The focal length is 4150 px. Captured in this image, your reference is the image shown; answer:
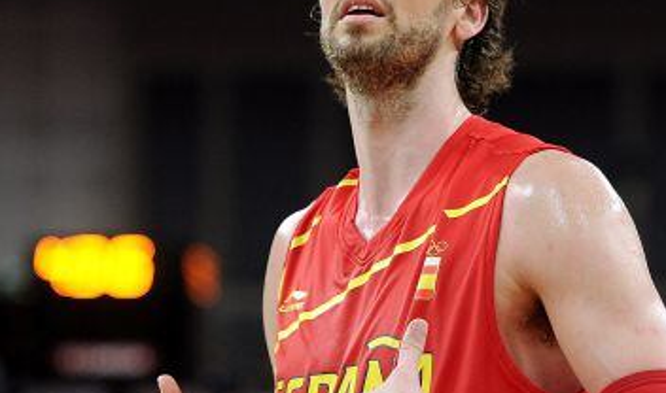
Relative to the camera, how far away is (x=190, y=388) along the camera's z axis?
3465 cm

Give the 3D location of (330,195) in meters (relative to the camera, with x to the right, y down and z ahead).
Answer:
(-0.01, 0.00, 7.58)

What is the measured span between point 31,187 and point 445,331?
3400 cm

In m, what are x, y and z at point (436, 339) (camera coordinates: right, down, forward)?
(0.16, 0.22, 6.53)

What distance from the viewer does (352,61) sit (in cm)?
695

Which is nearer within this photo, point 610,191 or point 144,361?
point 610,191

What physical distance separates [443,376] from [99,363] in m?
26.7

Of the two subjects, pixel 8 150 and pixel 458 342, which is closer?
pixel 458 342

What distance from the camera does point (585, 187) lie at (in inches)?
255

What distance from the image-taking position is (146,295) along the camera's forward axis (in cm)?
3404

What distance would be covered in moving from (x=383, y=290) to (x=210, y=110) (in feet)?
118

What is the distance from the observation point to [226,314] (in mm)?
41247

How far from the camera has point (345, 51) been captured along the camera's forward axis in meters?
6.94

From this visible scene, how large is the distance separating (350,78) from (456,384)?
758 millimetres

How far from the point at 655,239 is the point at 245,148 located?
14.4ft

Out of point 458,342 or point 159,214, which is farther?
point 159,214

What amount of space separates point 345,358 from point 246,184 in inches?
1406

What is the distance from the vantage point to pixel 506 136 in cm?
697

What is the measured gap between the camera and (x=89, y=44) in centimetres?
4120

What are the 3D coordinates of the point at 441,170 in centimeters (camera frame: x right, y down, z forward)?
(18, -4, 695)

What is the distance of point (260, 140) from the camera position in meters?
42.6

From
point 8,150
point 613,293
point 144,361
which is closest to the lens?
point 613,293

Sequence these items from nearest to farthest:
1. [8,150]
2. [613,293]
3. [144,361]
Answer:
[613,293]
[144,361]
[8,150]
